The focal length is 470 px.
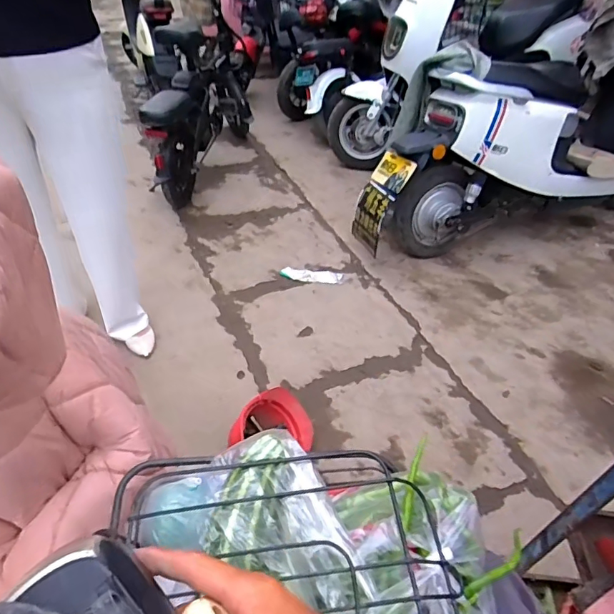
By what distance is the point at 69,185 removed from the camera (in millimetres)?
1135

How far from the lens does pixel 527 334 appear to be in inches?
66.52

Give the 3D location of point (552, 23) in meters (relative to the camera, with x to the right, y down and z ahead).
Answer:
(1.095, -1.267, 2.149)

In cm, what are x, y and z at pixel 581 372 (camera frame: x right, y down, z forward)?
(90.5, 21.7, 159.0)

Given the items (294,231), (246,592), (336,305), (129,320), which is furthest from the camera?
(294,231)

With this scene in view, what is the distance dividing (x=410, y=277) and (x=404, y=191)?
331 millimetres

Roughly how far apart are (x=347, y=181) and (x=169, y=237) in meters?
1.038

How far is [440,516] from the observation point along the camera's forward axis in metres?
0.438

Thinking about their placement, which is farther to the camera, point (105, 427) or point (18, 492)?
point (105, 427)

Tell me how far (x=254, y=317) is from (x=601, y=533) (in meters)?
1.195

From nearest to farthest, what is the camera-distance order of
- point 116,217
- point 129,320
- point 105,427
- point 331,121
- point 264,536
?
point 264,536
point 105,427
point 116,217
point 129,320
point 331,121

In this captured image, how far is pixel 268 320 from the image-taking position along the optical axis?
66.88 inches

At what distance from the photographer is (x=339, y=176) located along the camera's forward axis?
2.567 meters

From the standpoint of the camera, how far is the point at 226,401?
139.5 cm

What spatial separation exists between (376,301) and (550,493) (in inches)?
32.84

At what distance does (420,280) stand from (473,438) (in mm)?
687

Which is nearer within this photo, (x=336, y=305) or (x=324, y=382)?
(x=324, y=382)

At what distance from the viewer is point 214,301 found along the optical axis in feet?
5.710

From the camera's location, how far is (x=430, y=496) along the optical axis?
45.3cm

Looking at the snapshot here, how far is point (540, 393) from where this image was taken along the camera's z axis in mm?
1529

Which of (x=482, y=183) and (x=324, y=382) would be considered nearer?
(x=324, y=382)

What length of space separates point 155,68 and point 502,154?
6.187 feet

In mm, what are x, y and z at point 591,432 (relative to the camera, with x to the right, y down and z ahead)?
(840, 372, 1425)
